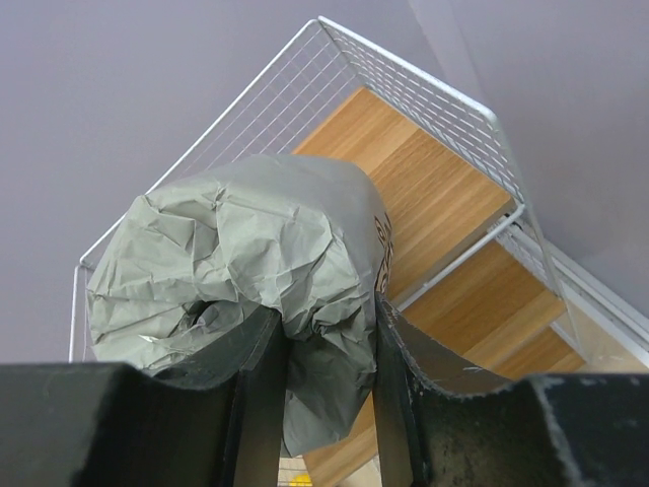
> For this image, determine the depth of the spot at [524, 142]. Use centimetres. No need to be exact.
about 44 centimetres
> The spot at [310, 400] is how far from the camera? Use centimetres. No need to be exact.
about 12 centimetres
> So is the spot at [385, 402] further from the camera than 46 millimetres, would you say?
yes
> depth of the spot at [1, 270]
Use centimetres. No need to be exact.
about 43 centimetres
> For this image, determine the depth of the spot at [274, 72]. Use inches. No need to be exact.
about 13 inches
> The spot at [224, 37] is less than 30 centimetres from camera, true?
no
